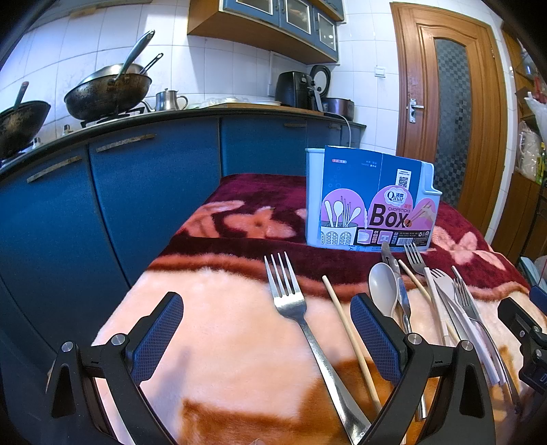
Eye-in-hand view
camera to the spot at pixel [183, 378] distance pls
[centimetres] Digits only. 11.0
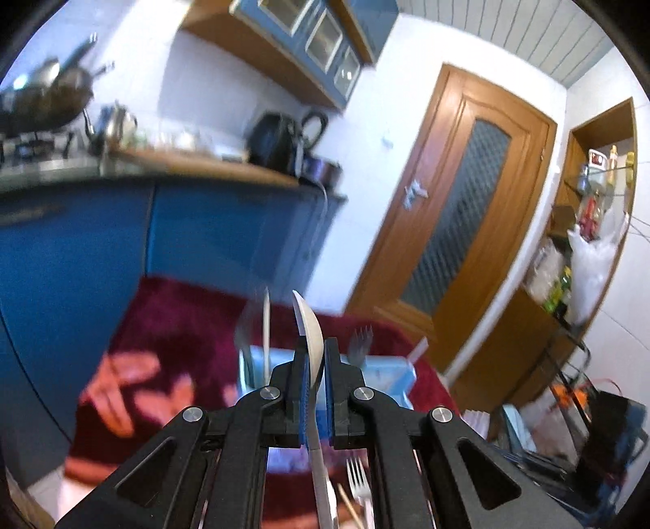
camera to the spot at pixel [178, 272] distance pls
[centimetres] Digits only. 59.1
